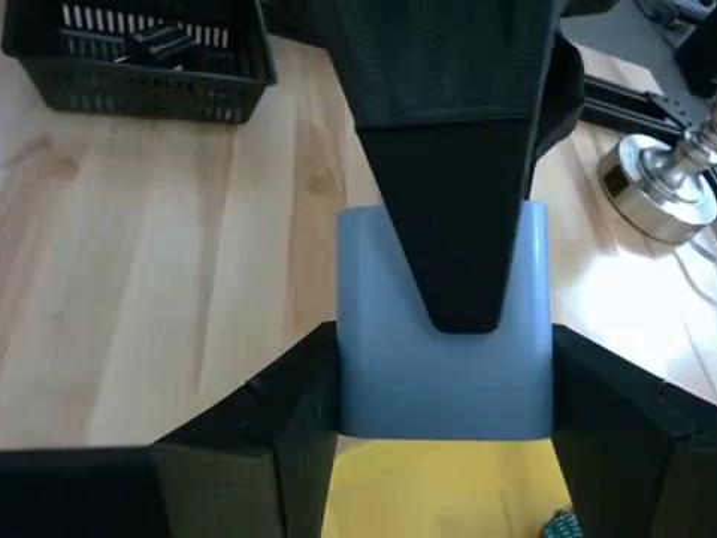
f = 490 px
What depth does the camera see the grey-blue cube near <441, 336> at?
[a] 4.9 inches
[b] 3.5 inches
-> [b]
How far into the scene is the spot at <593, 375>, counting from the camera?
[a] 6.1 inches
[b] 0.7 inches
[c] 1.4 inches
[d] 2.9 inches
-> [d]
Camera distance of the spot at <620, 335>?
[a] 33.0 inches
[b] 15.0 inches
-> [b]
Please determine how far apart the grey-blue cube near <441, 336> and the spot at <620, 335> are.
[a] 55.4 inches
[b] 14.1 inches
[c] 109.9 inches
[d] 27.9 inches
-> [b]
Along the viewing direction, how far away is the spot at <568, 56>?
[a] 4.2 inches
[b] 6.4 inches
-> [b]
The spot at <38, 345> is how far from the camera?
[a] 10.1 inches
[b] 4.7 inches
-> [a]
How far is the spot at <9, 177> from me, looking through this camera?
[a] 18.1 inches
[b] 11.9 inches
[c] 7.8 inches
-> [b]
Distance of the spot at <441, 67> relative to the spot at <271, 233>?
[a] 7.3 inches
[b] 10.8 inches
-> [b]
